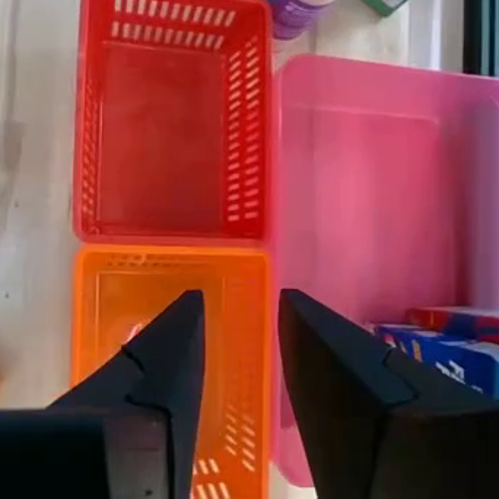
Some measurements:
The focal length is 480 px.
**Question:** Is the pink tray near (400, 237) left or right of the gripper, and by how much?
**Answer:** right: 13.8 cm

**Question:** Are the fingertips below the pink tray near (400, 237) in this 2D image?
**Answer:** yes

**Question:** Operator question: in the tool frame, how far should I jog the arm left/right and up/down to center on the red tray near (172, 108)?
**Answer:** left: 3.5 cm, up: 2.2 cm

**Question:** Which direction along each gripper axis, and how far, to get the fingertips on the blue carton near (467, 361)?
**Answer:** right: 12.9 cm, down: 9.7 cm, forward: 11.9 cm

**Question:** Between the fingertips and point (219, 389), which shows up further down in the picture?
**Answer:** point (219, 389)

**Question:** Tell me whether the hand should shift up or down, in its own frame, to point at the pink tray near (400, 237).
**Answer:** down

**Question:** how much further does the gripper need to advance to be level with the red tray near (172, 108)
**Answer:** 24.3 cm

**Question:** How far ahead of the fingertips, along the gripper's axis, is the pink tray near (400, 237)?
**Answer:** 24.8 cm

